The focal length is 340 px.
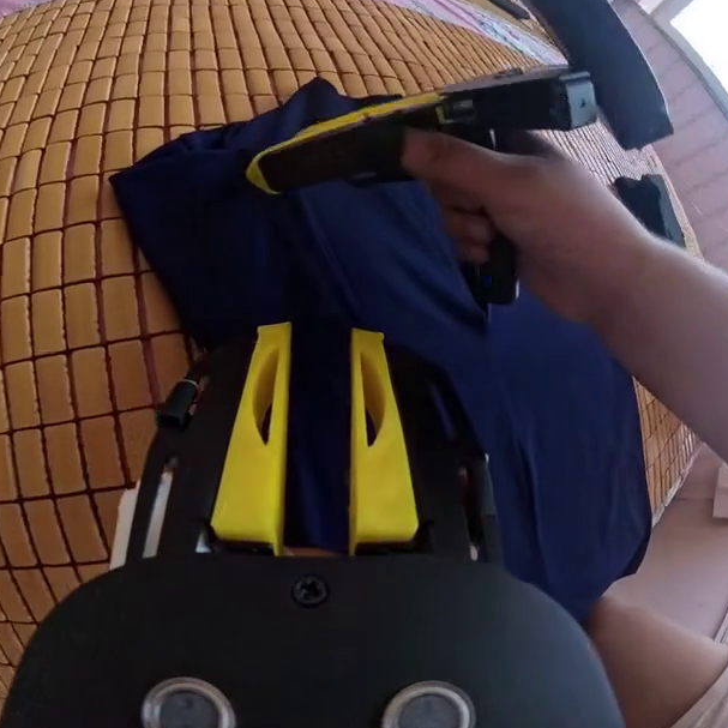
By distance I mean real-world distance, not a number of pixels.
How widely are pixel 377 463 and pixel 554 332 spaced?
352 mm

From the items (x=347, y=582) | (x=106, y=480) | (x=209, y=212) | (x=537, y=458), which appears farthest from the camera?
(x=537, y=458)

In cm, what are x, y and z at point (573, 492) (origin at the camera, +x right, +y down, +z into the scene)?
(24.2, 15.0, 33.7)

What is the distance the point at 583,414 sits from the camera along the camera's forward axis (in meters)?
0.36

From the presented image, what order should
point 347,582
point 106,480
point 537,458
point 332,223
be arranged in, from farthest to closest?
1. point 537,458
2. point 332,223
3. point 106,480
4. point 347,582

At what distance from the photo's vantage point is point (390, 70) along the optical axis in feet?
1.11

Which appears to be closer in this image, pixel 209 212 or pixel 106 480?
pixel 106 480

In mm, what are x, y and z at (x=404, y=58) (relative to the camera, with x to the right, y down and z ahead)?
(73, -429, 356)

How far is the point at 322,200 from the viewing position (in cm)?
25.5

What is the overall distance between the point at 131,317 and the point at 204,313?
2.06 inches

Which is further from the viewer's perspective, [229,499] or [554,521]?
[554,521]

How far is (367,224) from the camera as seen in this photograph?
0.891 ft

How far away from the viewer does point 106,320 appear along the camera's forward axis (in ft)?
0.60

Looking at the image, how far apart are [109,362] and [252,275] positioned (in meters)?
0.12

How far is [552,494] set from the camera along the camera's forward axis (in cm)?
32.2

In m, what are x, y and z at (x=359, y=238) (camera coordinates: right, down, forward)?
(-0.003, -0.103, 0.265)

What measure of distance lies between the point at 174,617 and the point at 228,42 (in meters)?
0.48

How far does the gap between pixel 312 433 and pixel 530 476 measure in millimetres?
226

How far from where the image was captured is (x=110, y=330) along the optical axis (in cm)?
18.4

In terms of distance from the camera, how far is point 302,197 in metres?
0.24

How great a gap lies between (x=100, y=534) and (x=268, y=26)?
0.56m

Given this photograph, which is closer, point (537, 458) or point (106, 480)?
point (106, 480)

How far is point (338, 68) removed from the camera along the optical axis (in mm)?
307
